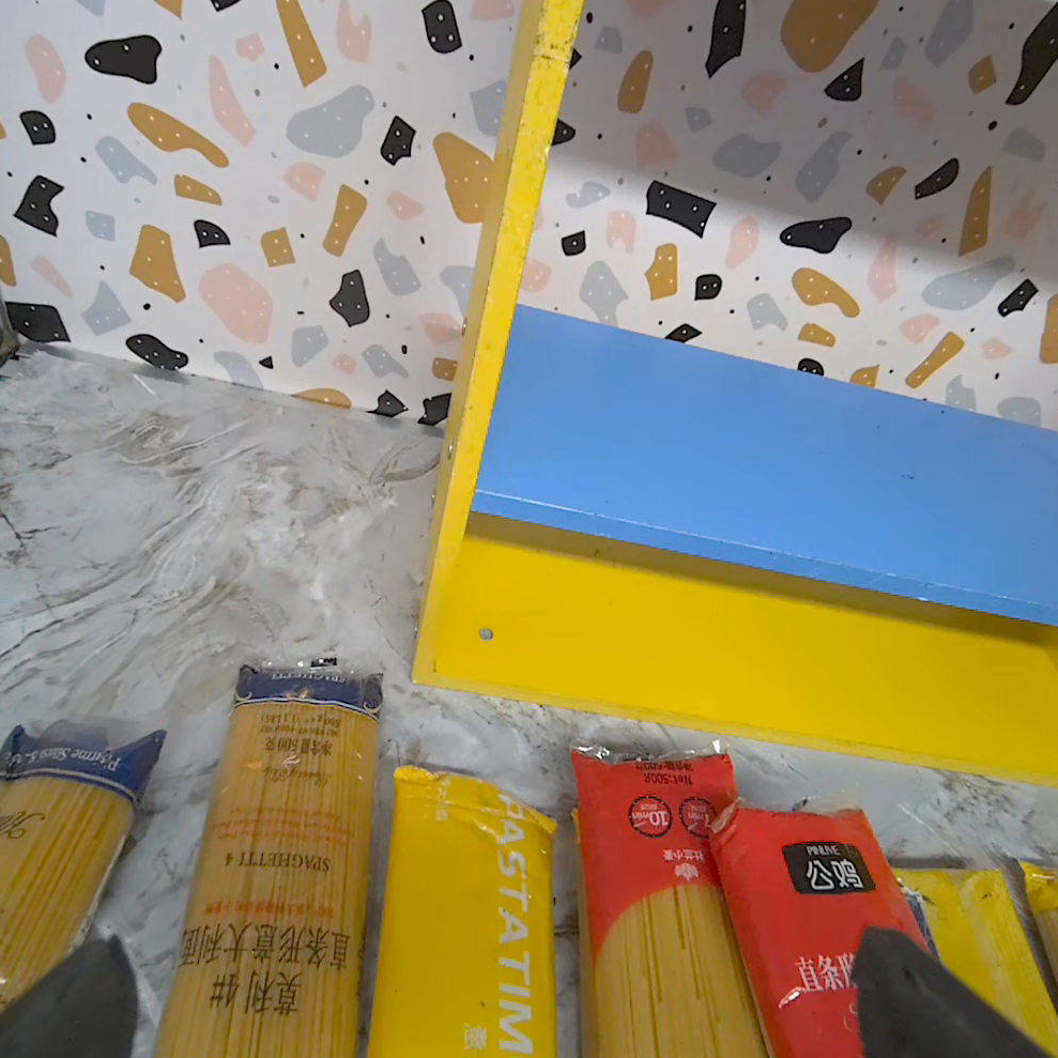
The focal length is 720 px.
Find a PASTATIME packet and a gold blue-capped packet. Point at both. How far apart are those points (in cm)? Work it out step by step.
PASTATIME packet: at (462, 955), depth ≈ 31.1 cm
Gold blue-capped packet: at (275, 900), depth ≈ 31.0 cm
Offset across the image ≈ 8.4 cm
Depth offset = 31.1 - 31.0 = 0.1 cm
Straight-line distance = sqrt(offset across the image^2 + depth offset^2) = sqrt(8.4^2 + 0.1^2) = 8.4 cm
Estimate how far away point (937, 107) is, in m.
0.496
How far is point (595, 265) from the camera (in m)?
0.567
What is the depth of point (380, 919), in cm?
34.5
